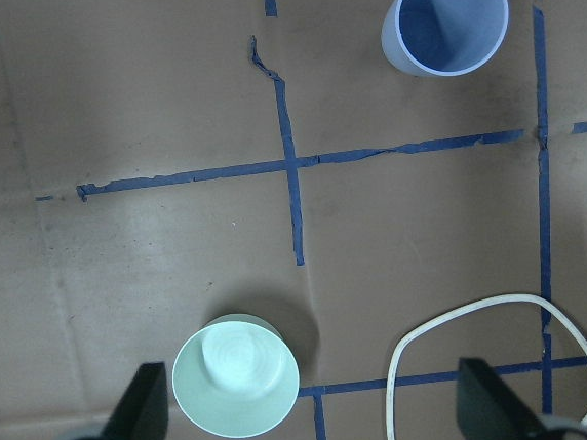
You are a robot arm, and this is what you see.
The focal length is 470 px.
Input: How far are the pincers' tips from the mint-green bowl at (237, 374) (inches)? Digits only.
Output: 14.0
